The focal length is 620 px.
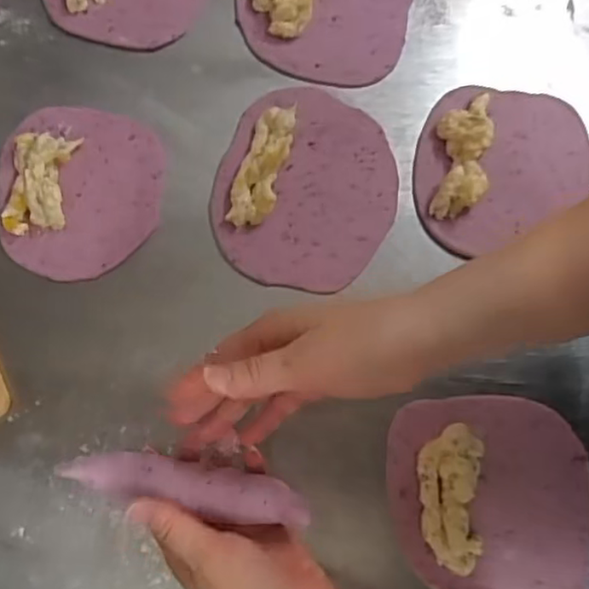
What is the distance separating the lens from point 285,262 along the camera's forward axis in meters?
0.489

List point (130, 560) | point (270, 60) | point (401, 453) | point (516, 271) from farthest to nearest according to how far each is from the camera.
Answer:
1. point (270, 60)
2. point (401, 453)
3. point (130, 560)
4. point (516, 271)

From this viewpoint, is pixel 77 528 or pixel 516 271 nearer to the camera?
pixel 516 271

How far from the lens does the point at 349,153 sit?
517 mm

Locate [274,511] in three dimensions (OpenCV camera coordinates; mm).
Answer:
(-13, 127, 358)

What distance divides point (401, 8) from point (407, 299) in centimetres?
34.1

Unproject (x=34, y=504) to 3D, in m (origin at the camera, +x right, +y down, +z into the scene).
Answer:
(-0.187, 0.151, 0.417)

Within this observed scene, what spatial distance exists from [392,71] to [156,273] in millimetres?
261

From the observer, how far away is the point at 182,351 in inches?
18.15

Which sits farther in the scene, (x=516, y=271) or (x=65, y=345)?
(x=65, y=345)

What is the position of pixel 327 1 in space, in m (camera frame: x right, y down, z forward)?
(0.025, -0.247, 0.549)

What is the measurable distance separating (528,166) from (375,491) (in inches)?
11.30

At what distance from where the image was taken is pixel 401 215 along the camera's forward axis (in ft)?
1.676

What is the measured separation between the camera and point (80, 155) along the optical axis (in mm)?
478

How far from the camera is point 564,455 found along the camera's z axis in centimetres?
47.8

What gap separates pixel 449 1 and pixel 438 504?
0.414 meters

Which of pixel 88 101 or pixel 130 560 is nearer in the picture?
pixel 130 560

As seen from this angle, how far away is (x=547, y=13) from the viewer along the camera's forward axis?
581 millimetres

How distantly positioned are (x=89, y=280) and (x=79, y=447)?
127 mm

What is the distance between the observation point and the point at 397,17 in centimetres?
55.9

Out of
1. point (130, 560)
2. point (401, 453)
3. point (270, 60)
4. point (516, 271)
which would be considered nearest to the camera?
point (516, 271)

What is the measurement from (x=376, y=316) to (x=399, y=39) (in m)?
0.328

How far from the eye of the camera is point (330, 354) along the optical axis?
309 millimetres
